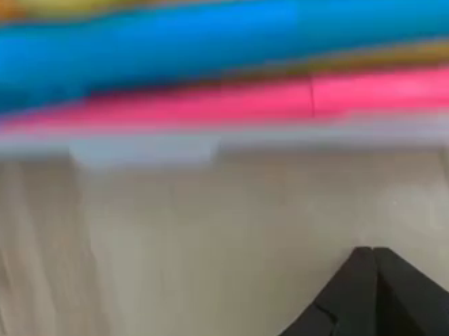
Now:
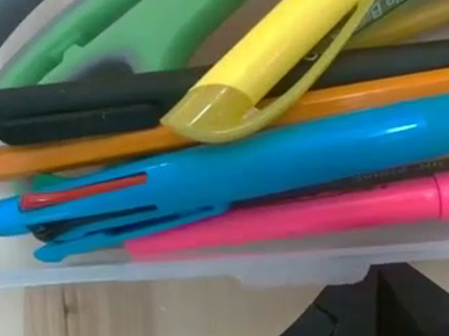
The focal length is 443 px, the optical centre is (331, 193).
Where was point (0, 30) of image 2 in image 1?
out of view
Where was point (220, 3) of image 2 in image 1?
out of view
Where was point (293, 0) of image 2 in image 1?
out of view
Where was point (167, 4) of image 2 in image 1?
out of view
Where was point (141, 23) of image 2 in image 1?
out of view
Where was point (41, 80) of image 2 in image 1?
out of view
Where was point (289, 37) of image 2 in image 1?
out of view
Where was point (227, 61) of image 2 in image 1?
out of view
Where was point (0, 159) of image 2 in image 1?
out of view
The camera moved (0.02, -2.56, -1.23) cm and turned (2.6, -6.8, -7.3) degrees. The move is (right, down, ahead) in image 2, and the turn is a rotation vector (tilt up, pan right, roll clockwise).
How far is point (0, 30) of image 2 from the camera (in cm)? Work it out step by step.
In image 1: out of view, so can't triangulate
Estimated depth ≈ 10.8 cm
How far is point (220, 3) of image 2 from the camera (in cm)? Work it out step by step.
In image 1: out of view, so can't triangulate
Estimated depth ≈ 9.6 cm
